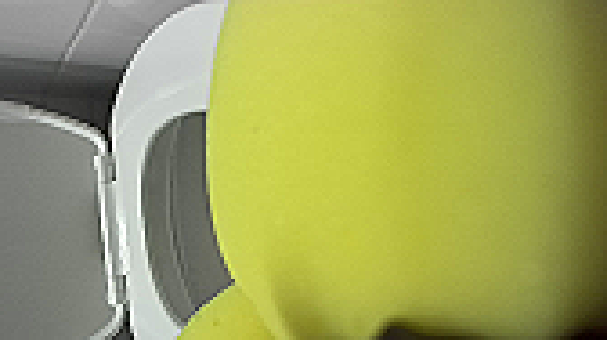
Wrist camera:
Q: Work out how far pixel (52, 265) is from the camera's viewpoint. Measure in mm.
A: Around 416 millimetres.
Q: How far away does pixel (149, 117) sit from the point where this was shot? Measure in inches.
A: Around 14.6 inches.
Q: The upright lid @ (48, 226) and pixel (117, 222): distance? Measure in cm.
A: Around 8.6 centimetres.
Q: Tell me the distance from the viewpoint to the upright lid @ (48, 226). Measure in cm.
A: Around 42.1 centimetres.
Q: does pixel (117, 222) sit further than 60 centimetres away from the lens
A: No.
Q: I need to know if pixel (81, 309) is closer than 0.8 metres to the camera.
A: Yes.
